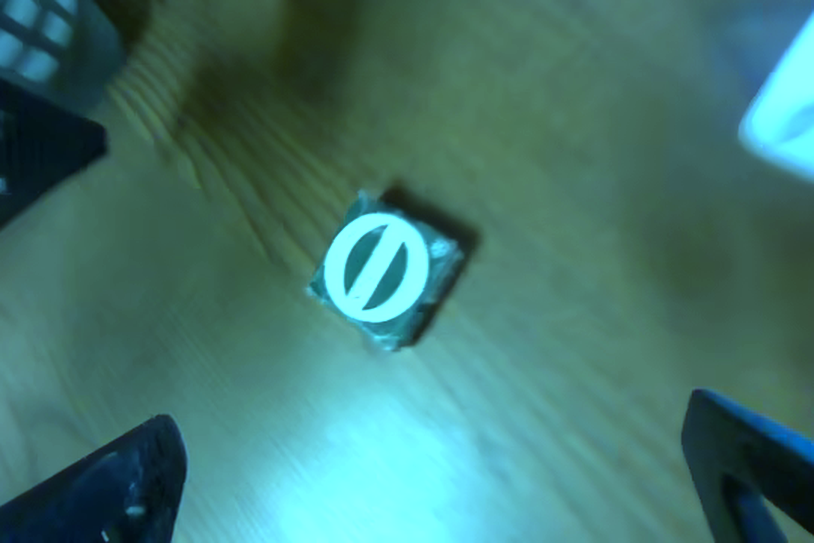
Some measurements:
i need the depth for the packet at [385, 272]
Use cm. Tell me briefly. The packet at [385, 272] lies at roughly 25.3 centimetres from the camera.
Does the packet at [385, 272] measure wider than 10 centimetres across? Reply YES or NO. NO
